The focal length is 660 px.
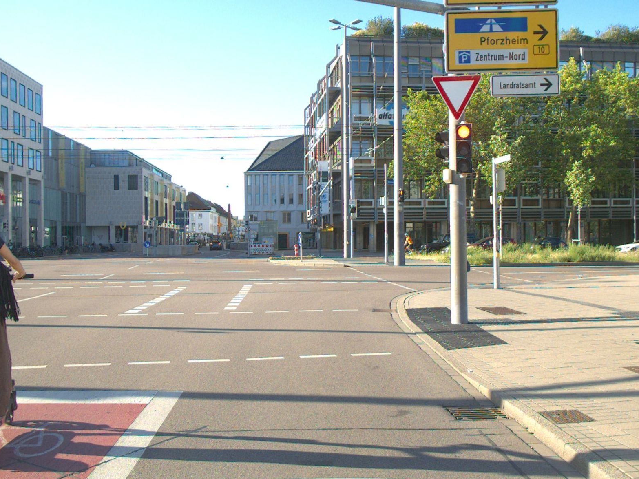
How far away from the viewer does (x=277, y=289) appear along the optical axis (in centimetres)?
1840

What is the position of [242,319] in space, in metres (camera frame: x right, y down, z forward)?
(-1.39, 1.37, 11.85)

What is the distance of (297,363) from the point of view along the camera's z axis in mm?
7835

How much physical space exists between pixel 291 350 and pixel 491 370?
269 centimetres

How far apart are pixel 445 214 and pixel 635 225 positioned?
22.1 metres

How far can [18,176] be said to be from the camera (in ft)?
261

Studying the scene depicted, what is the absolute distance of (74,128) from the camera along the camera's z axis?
108ft

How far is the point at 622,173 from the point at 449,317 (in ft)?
175

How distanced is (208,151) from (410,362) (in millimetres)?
27181

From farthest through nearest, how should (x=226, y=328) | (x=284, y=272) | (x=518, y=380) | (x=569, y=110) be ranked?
(x=569, y=110) → (x=284, y=272) → (x=226, y=328) → (x=518, y=380)

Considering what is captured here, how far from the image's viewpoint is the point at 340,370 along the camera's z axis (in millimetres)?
7531

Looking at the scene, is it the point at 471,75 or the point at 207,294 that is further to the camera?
the point at 207,294

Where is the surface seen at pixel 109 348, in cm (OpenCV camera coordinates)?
(-280, 138, 879)

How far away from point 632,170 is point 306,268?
4172 centimetres

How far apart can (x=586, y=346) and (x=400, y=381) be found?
9.97 feet

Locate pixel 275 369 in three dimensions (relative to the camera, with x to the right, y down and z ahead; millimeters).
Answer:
(-498, 1394, 7418)

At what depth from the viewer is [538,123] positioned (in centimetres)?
5705

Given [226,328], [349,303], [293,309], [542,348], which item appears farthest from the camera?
[349,303]

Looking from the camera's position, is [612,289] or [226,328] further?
[612,289]

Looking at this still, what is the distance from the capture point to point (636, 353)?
7.99 meters

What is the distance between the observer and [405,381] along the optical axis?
705 cm

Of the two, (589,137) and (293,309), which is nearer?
(293,309)

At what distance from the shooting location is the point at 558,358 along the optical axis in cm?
786
